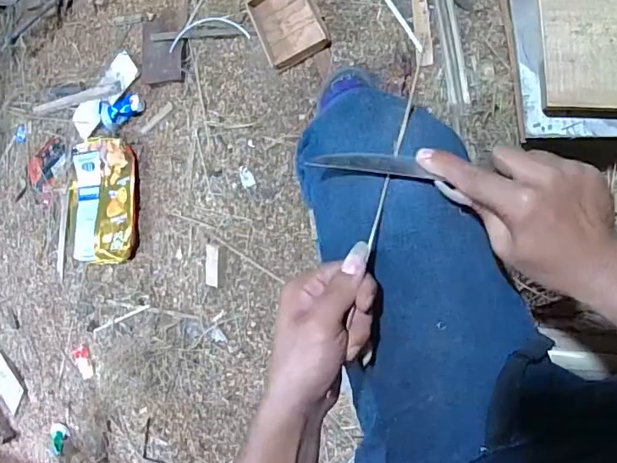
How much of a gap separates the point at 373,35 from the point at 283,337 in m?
0.71

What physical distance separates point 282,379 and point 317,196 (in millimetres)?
152

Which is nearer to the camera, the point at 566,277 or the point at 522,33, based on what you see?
the point at 566,277

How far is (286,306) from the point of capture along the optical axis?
370 mm

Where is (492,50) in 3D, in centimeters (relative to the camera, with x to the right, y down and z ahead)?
(30.2, -31.2, 80.8)

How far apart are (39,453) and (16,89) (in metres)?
1.01

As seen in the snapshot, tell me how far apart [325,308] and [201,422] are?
786 mm

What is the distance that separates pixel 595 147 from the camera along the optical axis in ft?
2.25

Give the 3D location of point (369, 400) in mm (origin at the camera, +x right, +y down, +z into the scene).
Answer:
(51, 147, 437)

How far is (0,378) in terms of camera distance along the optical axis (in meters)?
1.33

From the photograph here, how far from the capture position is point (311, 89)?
37.26 inches

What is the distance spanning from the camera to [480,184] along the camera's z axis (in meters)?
0.35

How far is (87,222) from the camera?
1.14 m

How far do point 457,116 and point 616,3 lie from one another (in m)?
0.36

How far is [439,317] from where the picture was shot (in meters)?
0.39

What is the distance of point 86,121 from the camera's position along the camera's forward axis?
1.12 m

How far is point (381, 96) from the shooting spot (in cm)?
40.7

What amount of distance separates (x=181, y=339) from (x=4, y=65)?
3.193 ft

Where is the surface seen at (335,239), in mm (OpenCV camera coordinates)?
(22, 6, 423)
